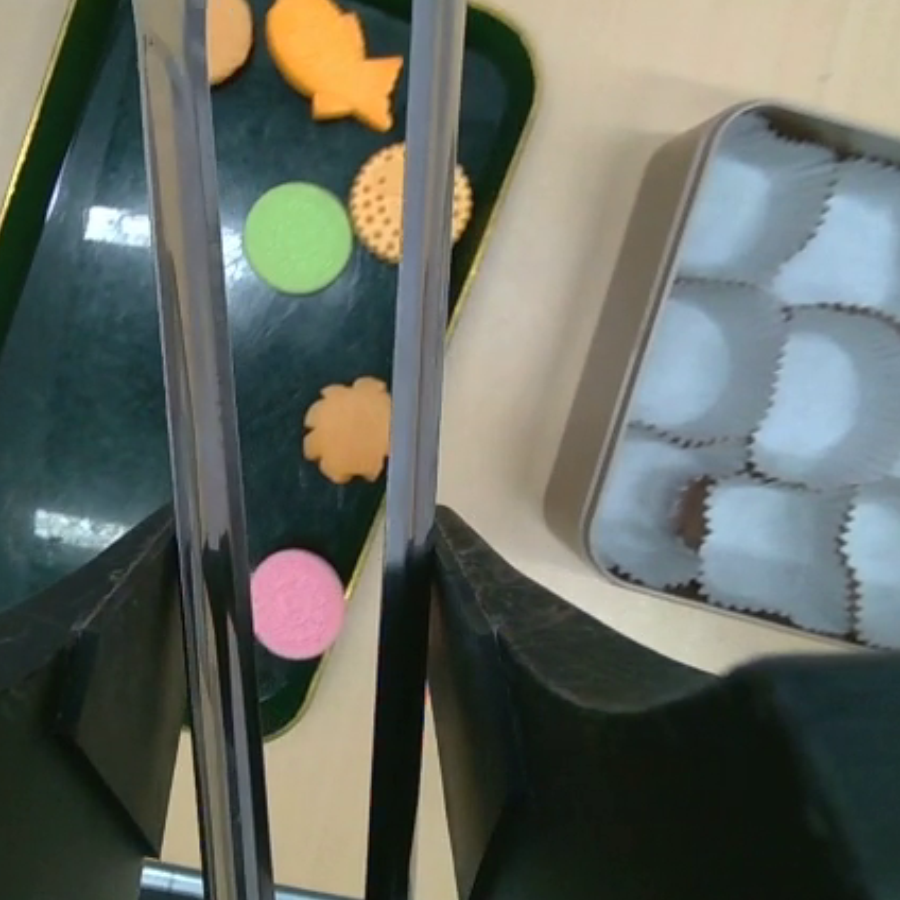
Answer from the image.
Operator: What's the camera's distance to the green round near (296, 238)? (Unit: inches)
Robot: 13.0 inches
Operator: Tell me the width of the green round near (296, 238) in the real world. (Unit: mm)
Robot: 43 millimetres
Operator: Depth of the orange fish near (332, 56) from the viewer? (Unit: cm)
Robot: 31.7 centimetres
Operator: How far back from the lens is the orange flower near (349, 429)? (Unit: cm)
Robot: 33.1 centimetres
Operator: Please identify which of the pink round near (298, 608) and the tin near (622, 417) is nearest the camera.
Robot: the tin
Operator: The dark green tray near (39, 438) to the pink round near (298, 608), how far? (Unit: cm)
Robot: 13.0 centimetres
